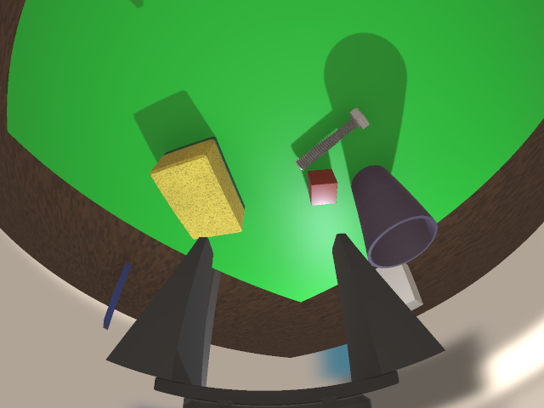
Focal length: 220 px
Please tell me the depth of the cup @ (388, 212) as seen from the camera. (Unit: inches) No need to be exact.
About 6 in.

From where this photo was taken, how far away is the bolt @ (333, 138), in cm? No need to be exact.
About 18 cm.

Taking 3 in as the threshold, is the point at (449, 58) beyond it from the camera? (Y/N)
Y.

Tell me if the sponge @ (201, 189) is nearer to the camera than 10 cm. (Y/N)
N.

